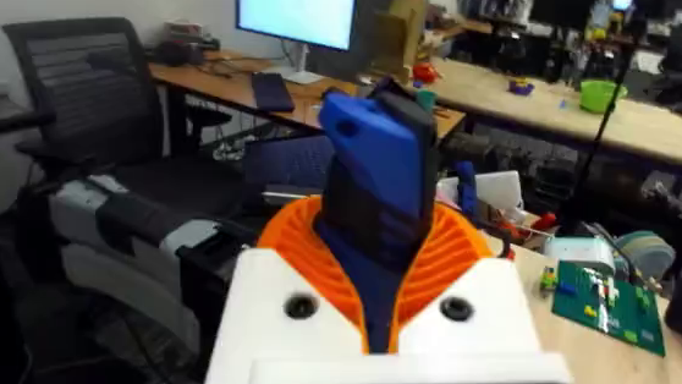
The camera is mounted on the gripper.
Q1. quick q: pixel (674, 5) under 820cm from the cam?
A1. yes

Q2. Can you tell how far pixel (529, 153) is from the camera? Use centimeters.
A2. 293.5cm

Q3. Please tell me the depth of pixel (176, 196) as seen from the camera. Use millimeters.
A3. 1711mm

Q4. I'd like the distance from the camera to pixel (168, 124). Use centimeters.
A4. 222.2cm

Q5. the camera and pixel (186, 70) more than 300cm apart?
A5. no

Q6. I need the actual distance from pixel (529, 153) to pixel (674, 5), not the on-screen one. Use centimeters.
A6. 470.1cm

